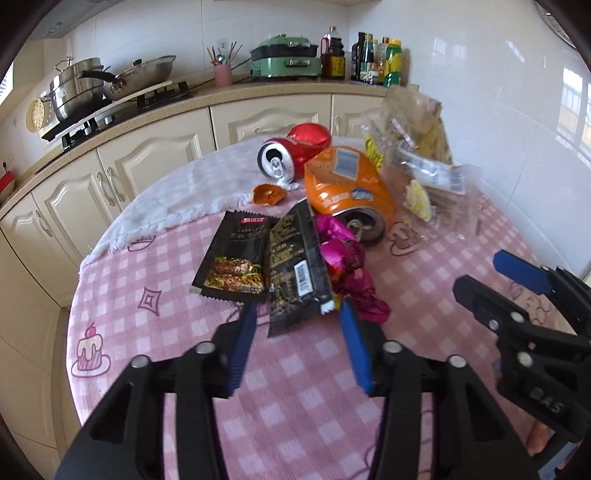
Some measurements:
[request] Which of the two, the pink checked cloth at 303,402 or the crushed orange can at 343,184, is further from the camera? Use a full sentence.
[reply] Between the pink checked cloth at 303,402 and the crushed orange can at 343,184, the one lying at greater depth is the crushed orange can.
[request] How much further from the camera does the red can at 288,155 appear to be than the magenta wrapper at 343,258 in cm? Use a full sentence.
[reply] The extra depth of the red can at 288,155 over the magenta wrapper at 343,258 is 9.8 cm.
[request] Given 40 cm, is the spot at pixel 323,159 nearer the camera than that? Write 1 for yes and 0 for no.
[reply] 1
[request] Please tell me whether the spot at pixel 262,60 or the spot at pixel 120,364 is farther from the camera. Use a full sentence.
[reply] Given the spot at pixel 262,60 and the spot at pixel 120,364, the farther one from the lens is the spot at pixel 262,60.
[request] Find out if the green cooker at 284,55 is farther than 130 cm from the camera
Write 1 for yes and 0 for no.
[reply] 0
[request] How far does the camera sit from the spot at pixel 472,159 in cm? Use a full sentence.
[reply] The distance from the camera to the spot at pixel 472,159 comes out to 60.1 cm.
